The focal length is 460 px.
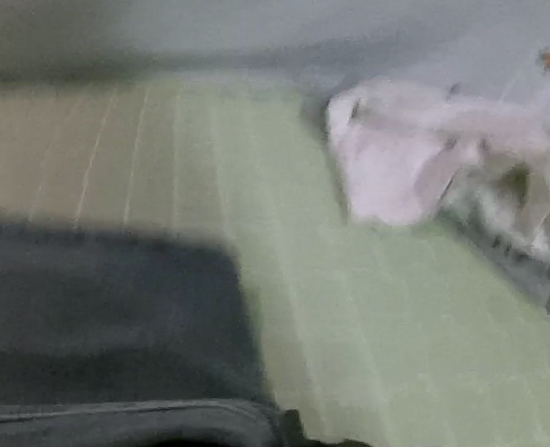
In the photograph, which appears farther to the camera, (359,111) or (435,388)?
(359,111)

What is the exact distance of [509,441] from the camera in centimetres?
22.8

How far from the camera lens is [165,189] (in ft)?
1.11

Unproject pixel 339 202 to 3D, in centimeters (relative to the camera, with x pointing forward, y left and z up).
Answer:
(37.4, -5.3, 1.8)

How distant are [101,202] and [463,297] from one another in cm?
27.6

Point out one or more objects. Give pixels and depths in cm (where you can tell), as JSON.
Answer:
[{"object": "jeans", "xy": [4, 324]}, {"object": "crumpled white garment", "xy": [462, 157], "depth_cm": 35.6}]

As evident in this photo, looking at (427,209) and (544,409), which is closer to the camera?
(544,409)

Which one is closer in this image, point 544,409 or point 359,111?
point 544,409

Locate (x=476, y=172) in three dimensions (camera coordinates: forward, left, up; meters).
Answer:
(0.357, -0.169, 0.048)

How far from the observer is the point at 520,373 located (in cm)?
27.3

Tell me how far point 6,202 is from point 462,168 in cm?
35.5

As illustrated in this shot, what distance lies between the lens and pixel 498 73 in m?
0.54

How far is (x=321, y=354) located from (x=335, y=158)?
22.0 cm

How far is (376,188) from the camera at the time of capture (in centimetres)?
38.1

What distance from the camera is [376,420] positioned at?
22.4 cm

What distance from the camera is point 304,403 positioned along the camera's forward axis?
22.3cm

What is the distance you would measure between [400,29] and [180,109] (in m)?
0.28

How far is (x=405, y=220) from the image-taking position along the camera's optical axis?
1.197ft
